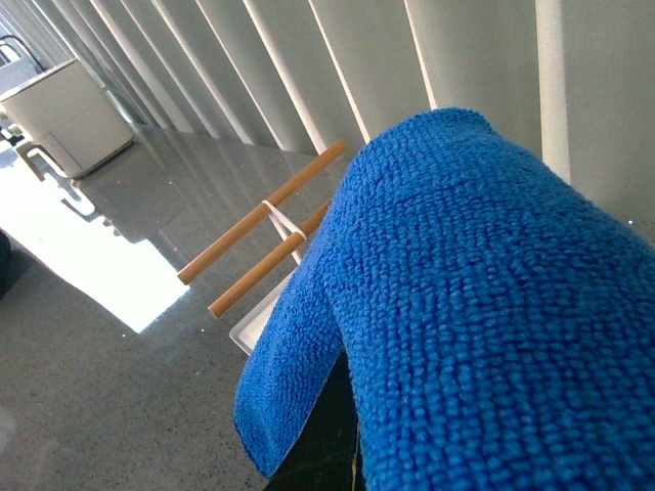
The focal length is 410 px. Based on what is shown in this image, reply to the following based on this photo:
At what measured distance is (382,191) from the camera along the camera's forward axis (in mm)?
84

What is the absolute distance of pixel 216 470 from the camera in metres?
0.38

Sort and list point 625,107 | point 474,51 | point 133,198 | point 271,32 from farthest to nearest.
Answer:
point 133,198
point 271,32
point 474,51
point 625,107

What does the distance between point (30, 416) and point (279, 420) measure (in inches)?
24.72

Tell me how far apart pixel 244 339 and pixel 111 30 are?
94.1cm

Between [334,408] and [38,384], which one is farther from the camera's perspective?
[38,384]

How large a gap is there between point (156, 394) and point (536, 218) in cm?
51.7

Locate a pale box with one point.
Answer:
[60, 113]

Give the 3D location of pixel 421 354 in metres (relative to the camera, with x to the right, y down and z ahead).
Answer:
(0.014, 0.016, 0.061)

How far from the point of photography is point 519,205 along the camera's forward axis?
72 millimetres

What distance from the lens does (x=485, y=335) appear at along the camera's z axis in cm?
5.9

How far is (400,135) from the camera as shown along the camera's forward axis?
97 mm

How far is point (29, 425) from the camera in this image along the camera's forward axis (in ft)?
1.79

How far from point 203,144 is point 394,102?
70.8 cm

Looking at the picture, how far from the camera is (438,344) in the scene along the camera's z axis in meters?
0.06

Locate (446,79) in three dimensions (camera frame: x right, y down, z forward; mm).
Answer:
(140, -201, 476)

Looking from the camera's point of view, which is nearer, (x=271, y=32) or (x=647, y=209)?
(x=647, y=209)

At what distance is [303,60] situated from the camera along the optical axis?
0.62 metres
